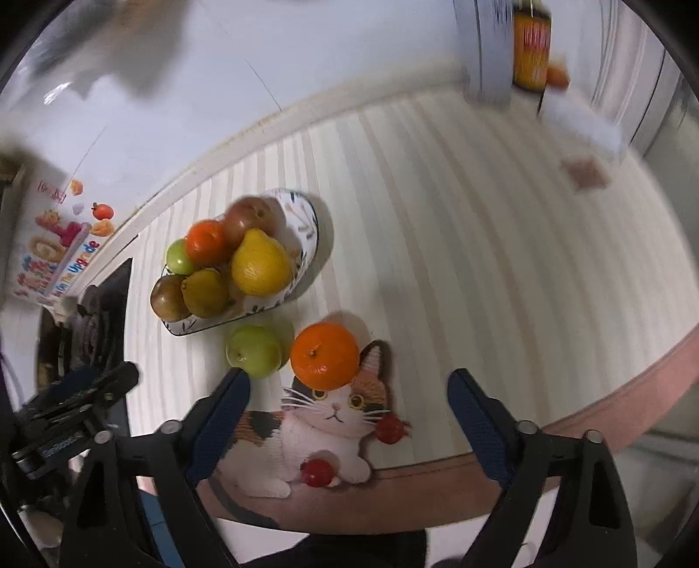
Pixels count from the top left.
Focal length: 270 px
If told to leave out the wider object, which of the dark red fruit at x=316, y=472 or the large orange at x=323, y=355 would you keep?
The dark red fruit.

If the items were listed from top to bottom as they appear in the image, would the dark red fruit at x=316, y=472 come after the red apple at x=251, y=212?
Yes.

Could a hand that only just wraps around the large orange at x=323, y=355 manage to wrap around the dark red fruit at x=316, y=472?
Yes.

